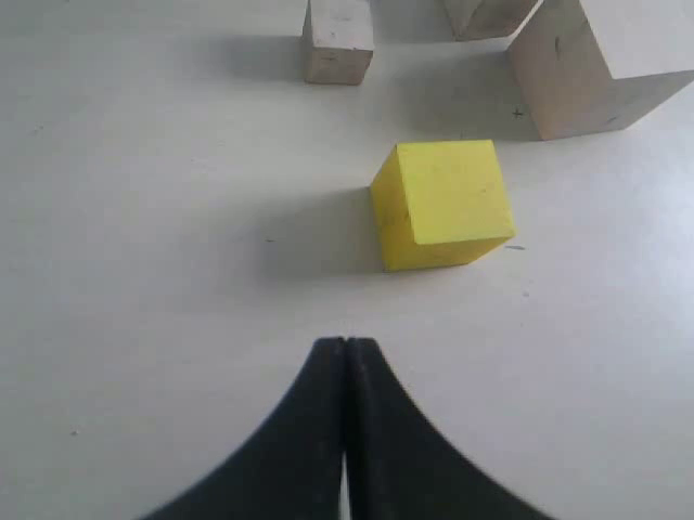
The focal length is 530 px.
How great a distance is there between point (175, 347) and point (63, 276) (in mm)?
72

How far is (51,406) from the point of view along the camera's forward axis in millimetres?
275

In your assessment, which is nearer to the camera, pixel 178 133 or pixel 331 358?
pixel 331 358

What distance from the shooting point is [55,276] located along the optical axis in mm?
295

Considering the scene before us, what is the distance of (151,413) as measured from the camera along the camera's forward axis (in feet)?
0.93

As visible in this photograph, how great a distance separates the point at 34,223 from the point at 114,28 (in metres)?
0.14

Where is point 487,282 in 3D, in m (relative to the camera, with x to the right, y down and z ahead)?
(0.092, 0.030, 0.347)

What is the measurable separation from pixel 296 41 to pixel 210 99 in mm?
77

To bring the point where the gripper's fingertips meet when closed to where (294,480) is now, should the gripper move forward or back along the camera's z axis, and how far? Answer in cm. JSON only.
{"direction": "back", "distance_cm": 5.4}

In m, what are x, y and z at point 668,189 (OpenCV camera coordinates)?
(0.240, -0.035, 0.401)

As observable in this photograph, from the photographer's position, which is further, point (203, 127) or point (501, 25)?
point (501, 25)

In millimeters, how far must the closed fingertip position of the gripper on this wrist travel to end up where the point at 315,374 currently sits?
25

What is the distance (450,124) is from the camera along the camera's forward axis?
1.248ft

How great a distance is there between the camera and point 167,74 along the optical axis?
0.35 metres

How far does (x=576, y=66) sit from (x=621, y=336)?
0.581 ft

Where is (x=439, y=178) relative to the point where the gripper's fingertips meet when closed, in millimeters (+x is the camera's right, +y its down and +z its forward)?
(50, -64, 173)

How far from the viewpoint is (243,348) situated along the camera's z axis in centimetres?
30.3

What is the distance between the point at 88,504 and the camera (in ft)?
0.87

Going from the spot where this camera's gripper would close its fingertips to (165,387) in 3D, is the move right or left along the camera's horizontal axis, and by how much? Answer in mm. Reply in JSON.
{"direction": "left", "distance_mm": 98}

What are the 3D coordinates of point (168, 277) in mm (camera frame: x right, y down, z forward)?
(-101, 24, 307)

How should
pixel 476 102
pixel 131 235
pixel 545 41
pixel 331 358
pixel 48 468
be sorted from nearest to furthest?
1. pixel 331 358
2. pixel 48 468
3. pixel 131 235
4. pixel 545 41
5. pixel 476 102

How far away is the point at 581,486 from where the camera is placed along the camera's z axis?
12.44 inches

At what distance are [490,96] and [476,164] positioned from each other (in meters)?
0.12

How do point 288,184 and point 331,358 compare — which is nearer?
point 331,358

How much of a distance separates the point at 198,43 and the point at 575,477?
36.0 centimetres

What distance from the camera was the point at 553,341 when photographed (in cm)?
34.3

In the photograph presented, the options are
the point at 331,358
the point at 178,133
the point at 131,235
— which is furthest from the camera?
the point at 178,133
